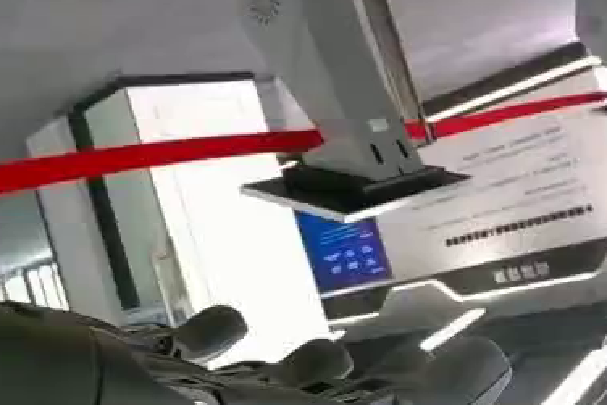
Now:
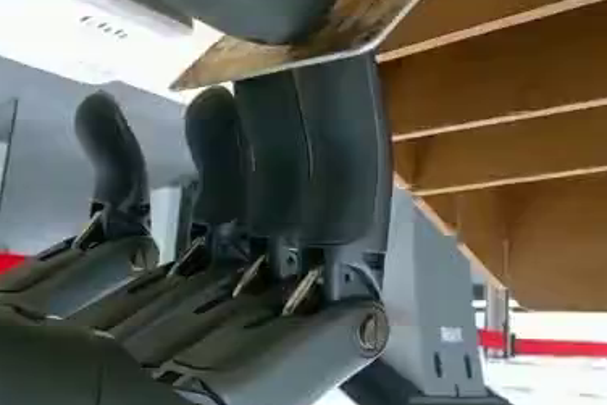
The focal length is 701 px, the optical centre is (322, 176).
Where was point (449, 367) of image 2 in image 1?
[386, 152]
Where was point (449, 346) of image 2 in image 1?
[380, 134]
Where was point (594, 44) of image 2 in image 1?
out of view
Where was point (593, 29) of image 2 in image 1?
out of view
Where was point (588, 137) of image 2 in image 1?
out of view
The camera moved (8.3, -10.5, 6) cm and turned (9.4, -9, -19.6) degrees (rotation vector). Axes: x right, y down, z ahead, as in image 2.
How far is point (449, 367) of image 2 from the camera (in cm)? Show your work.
Same point in image 1: (386, 152)
Lens distortion: small
Without the rotation = (386, 152) rotated by (-9.4, 9, 19.6) degrees = (483, 310)
Shift in y = 310 - 367 = -57 px
Pixels from centre = 310 - 176 = 134 px
Depth = (focal length · move down - pixels from centre · move ahead) / shift = (701 · (-10.5) - 134 · 6) / (-57) = (-7360.5 - 804) / (-57) = -8164.5 / (-57) = 143.2 cm
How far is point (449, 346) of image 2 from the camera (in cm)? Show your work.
Same point in image 1: (380, 134)
Lens distortion: small
Without the rotation = (380, 134) rotated by (-9.4, 9, 19.6) degrees = (483, 290)
Shift in y = 290 - 346 = -56 px
Pixels from centre = 290 - 176 = 114 px
Depth = (focal length · move down - pixels from centre · move ahead) / shift = (701 · (-10.5) - 114 · 6) / (-56) = (-7360.5 - 684) / (-56) = -8044.5 / (-56) = 143.7 cm
